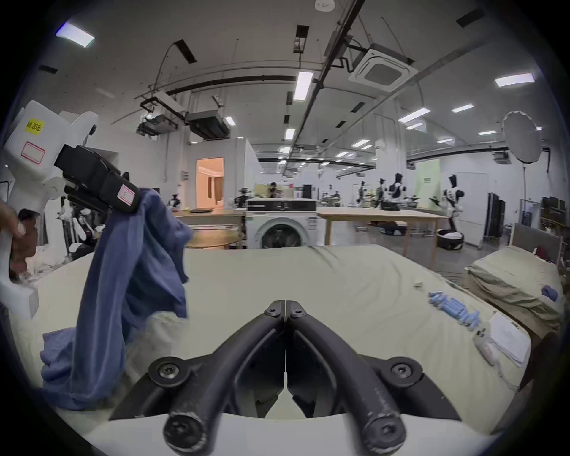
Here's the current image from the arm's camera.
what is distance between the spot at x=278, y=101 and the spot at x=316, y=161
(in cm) Somewhere around 340.6 cm.
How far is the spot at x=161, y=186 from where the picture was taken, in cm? Looks like 488.3 cm.
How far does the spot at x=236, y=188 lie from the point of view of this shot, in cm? Approximately 601.2 cm.
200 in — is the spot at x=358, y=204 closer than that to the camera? Nope.
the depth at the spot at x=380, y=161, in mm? Around 5704 mm.
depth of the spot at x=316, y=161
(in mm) That's 7715 mm.
